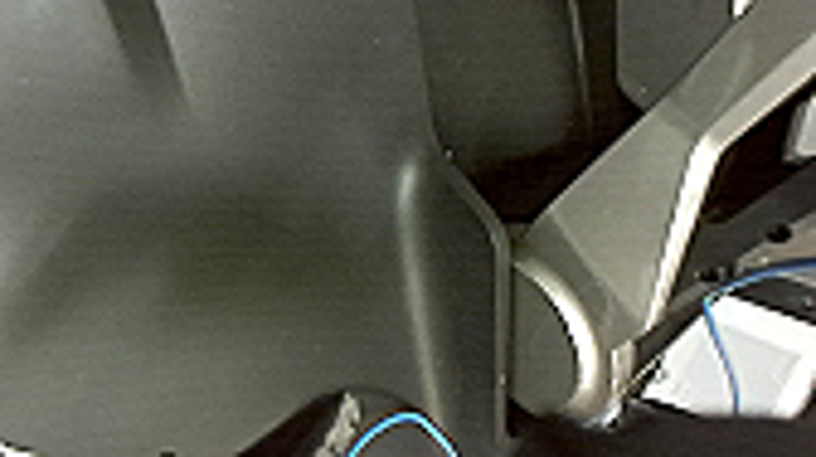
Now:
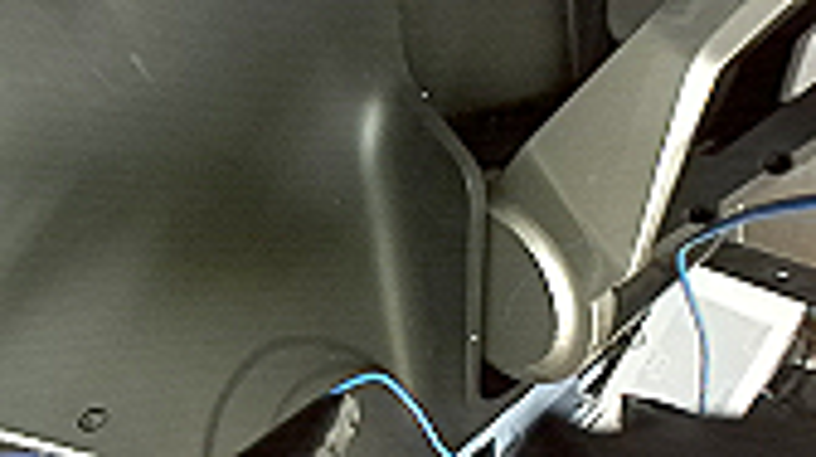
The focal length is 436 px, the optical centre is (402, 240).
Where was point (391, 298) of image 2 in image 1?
[422, 342]
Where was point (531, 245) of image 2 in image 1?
[553, 295]
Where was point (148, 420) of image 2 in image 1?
out of view
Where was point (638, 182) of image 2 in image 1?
[649, 241]
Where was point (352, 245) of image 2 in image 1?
[388, 295]
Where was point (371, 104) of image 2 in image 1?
[405, 170]
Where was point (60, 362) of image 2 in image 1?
[142, 407]
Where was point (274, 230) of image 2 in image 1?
[321, 285]
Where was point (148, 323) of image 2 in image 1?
[214, 371]
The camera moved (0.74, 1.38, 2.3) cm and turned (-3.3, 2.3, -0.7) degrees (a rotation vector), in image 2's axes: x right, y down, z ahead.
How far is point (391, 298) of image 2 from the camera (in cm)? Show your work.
In image 1: (422, 342)
Lens distortion: small
Without the rotation = (422, 342) rotated by (3.3, -2.3, 0.7) degrees = (403, 316)
Disparity in y = 316 - 298 = 18 px
Pixels from centre = 316 - 240 = 76 px
Depth = (focal length × move down - pixels from centre × move ahead) / disparity = (436 × 1.38 - 76 × 2.3) / 18 = (601.68 - 174.8) / 18 = 426.88 / 18 = 23.7 cm
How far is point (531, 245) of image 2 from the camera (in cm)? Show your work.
In image 1: (553, 295)
Lens distortion: small
Without the rotation = (553, 295) rotated by (3.3, -2.3, 0.7) degrees = (532, 271)
Disparity in y = 271 - 245 = 26 px
Pixels from centre = 271 - 240 = 31 px
Depth = (focal length × move down - pixels from centre × move ahead) / disparity = (436 × 1.38 - 31 × 2.3) / 26 = (601.68 - 71.3) / 26 = 530.38 / 26 = 20.4 cm
